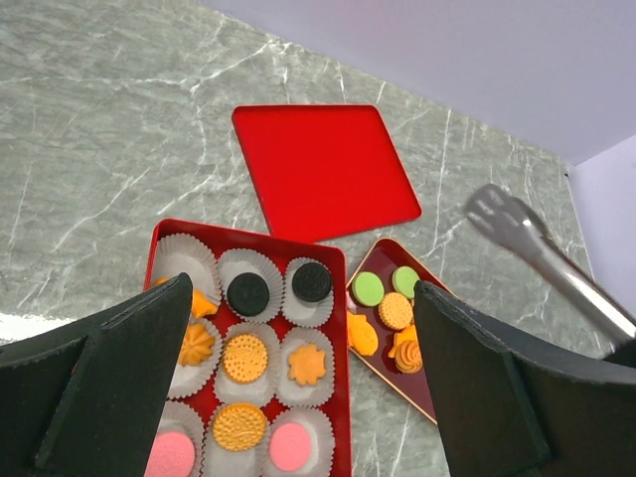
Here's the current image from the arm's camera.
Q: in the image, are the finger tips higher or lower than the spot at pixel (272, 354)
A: The finger tips are higher in the image.
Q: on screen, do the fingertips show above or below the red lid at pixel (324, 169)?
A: In the frame, the fingertips are below the red lid at pixel (324, 169).
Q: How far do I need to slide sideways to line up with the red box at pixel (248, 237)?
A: 6.6 cm to the left to line up with the red box at pixel (248, 237).
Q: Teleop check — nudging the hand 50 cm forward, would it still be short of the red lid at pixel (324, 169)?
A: nope
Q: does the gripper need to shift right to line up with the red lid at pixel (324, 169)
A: yep
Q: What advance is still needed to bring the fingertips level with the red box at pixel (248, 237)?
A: Approx. 17.6 cm.
